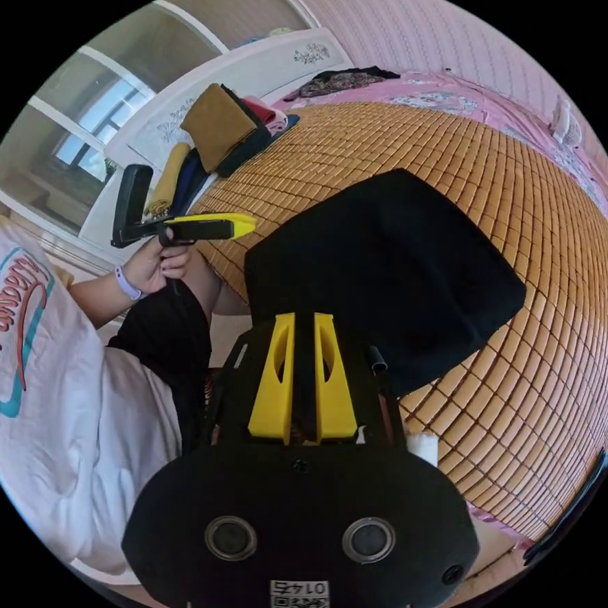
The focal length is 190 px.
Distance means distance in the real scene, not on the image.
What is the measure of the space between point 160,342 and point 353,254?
361 millimetres

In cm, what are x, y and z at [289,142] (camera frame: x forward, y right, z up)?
(53.1, -5.0, 55.7)

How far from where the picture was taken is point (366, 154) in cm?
37.3

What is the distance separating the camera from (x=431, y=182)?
0.928ft

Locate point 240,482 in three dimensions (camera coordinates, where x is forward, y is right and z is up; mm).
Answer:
(36, -17, -47)

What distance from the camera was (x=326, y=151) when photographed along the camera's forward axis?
1.412ft

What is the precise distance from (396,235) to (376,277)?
2.79 inches

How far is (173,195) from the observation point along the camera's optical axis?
0.59 metres

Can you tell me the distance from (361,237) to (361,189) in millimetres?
102

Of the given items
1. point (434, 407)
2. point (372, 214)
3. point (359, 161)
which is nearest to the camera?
point (434, 407)

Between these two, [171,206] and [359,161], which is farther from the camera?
[171,206]

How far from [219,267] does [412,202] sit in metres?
0.40

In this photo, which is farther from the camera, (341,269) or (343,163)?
(343,163)

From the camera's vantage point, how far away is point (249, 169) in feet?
1.80

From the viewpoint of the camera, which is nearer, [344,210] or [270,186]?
[344,210]

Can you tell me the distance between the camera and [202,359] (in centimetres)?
36.7

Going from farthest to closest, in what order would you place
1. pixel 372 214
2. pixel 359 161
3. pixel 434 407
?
pixel 359 161 > pixel 372 214 > pixel 434 407

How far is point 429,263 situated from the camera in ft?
0.70

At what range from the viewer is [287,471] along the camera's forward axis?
0.131 feet

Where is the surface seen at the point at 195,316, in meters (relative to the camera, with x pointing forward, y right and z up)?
(0.386, -0.241, -0.026)

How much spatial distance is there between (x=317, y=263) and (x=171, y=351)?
300 millimetres

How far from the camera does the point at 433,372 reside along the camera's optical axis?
18.2cm

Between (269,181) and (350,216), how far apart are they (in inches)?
12.57
